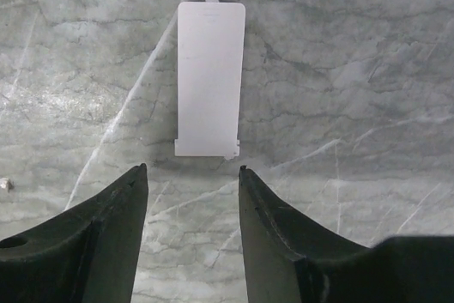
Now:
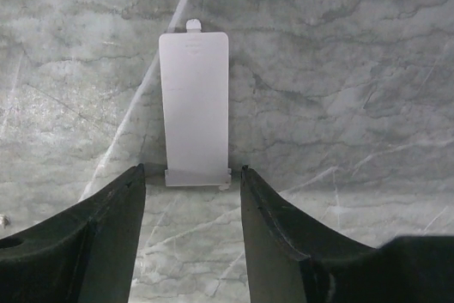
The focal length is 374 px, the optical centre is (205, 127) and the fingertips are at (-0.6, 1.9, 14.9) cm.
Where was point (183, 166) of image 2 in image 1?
[193, 134]
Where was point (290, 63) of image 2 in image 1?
[301, 34]
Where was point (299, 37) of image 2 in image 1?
[312, 8]
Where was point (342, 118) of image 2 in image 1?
[347, 91]
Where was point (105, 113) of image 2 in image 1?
[117, 77]
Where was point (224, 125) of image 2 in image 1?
[236, 97]
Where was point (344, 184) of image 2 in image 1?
[345, 158]
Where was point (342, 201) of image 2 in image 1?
[342, 174]
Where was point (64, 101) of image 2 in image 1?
[77, 63]
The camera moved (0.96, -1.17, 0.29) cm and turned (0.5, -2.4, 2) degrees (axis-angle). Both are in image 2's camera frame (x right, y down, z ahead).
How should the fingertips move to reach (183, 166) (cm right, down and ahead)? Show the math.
Match in image 1: (193, 134)
Lens distortion: small
Corrected for the turn = (193, 134) rotated by (-0.5, 2.4, -2) degrees = (209, 137)
Shift in y = 137 - 166 = -29 px
Pixels from centre = 137 - 127 = 10 px
Depth = (focal length × move down - pixels from centre × move ahead) / shift = (374 × (-1.17) - 10 × 0.29) / (-29) = (-437.58 - 2.9) / (-29) = -440.48 / (-29) = 15.2 cm
Right of the camera = (x - centre x) × depth / focal length = (183 - 205) × 15.2 / 374 = -0.9 cm
Down from the camera = (y - centre y) × depth / focal length = (166 - 127) × 15.2 / 374 = 1.6 cm
From the fingertips = (right, down, depth) - fingertips = (-0.9, 1.6, 15.2) - (-0.6, 1.9, 14.9) = (-0.3, -0.3, 0.3) cm
Between the fingers? yes
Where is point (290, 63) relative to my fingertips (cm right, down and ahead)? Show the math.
Match in image 1: (301, 34)
Lens distortion: small
Corrected for the turn = (301, 34) rotated by (-0.5, 2.4, -2) degrees = (314, 33)
Shift in y = 33 - 63 = -30 px
Pixels from centre = 33 - 127 = -94 px
Depth = (focal length × move down - pixels from centre × move ahead) / shift = (374 × (-1.17) - (-94) × 0.29) / (-30) = (-437.58 - (-27.26)) / (-30) = -410.32 / (-30) = 13.7 cm
Right of the camera = (x - centre x) × depth / focal length = (290 - 205) × 13.7 / 374 = 3.1 cm
Down from the camera = (y - centre y) × depth / focal length = (63 - 127) × 13.7 / 374 = -2.3 cm
From the fingertips = (right, down, depth) - fingertips = (3.1, -2.3, 13.7) - (-0.6, 1.9, 14.9) = (3.7, -4.2, -1.2) cm
Between the fingers? no
